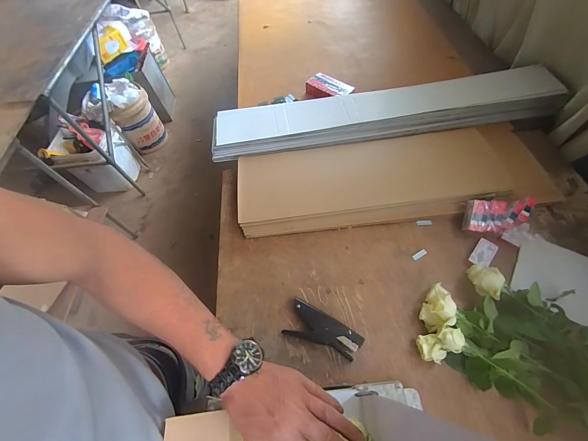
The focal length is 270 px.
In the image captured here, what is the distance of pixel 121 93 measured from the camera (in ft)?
4.819

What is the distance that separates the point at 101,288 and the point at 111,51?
76.75 inches

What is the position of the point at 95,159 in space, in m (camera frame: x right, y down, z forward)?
(-1.020, -0.312, 1.374)

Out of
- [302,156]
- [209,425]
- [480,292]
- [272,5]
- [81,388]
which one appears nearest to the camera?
[81,388]

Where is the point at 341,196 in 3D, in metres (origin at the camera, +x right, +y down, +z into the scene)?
(0.112, -0.057, 0.634)

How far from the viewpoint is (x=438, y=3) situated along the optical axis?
112.6cm

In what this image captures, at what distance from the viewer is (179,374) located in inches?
17.17

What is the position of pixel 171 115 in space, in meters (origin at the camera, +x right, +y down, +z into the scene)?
(-0.884, -0.755, 1.929)

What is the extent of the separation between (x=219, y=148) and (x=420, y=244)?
569 millimetres

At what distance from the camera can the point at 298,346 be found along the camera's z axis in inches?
20.52

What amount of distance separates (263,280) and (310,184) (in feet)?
0.824

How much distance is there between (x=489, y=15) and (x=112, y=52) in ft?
6.463

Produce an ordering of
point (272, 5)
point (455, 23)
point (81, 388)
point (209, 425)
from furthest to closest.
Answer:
point (272, 5) → point (455, 23) → point (209, 425) → point (81, 388)

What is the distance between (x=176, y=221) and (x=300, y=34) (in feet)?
3.752

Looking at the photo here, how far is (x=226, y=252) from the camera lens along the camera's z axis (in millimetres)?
630

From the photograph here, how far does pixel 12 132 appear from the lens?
0.865 metres

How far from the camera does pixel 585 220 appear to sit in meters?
0.606

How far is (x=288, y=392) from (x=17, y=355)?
0.254 meters

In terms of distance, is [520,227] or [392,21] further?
[392,21]

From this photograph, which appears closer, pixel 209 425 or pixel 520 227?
pixel 209 425

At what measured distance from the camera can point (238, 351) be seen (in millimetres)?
326

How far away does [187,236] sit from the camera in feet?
5.127

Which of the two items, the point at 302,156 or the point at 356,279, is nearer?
the point at 356,279
